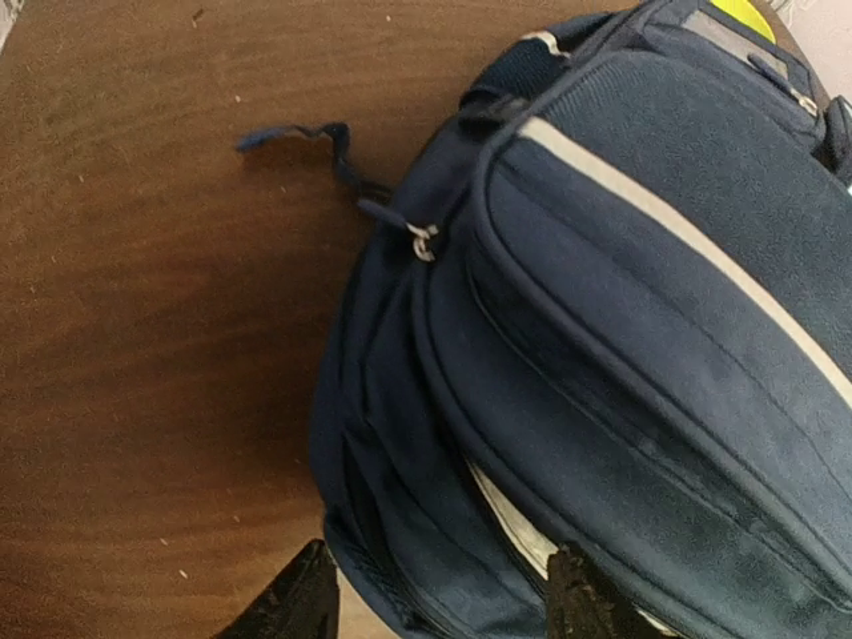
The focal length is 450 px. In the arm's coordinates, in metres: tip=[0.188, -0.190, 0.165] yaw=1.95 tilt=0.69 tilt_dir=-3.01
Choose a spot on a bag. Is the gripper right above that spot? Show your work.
Bag: pixel (639, 333)
Going straight down, the gripper lands at: (416, 530)
Error right in the image ≈ 0.046 m
Error up in the image ≈ 0.054 m
Image right, in the arm's axes = (cos(yaw), sin(yaw)) = (cos(1.95), sin(1.95)) = (-0.370, 0.929)
Image up, in the arm's axes = (-sin(yaw), cos(yaw)) = (-0.929, -0.370)
Move = error right × image right + error up × image up = 0.046 × (-0.370, 0.929) + 0.054 × (-0.929, -0.370) = (-0.067, 0.023) m
New position = tip + move = (0.188, -0.190) + (-0.067, 0.023) = (0.121, -0.167) m
Distance to move = √((-0.067)² + 0.023²) = 0.071 m
Lined up (within 0.02 m)? 0.071 ≥ 0.02, so no
